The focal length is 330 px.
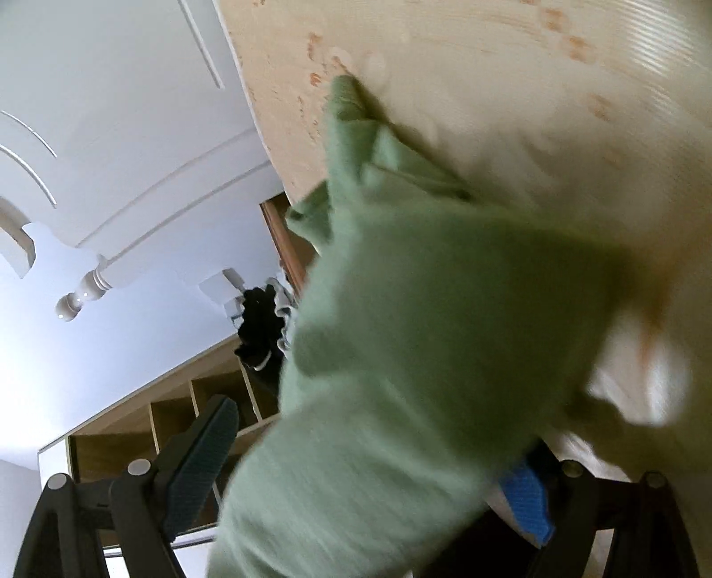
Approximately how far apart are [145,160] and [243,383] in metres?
1.06

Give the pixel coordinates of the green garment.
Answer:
(423, 334)

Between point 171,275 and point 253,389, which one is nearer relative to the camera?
point 171,275

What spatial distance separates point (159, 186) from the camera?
49.8cm

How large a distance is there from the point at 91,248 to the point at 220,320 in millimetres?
539

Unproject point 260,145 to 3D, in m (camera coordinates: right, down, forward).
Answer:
(-0.189, -0.302, 0.535)

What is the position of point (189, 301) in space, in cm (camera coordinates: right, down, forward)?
(-50.5, -2.2, 87.2)

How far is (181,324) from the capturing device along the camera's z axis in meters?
0.92

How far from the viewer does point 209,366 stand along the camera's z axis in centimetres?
115.6

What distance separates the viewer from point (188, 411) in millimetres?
1289

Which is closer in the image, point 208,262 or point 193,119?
point 193,119

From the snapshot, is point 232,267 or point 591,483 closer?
point 591,483

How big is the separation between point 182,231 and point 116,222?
0.15 m

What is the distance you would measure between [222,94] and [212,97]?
0.054 ft

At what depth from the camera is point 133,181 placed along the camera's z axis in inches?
18.14

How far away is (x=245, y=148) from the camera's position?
52.7 cm

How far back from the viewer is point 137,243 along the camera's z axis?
21.74 inches

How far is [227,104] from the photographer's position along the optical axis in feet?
1.47
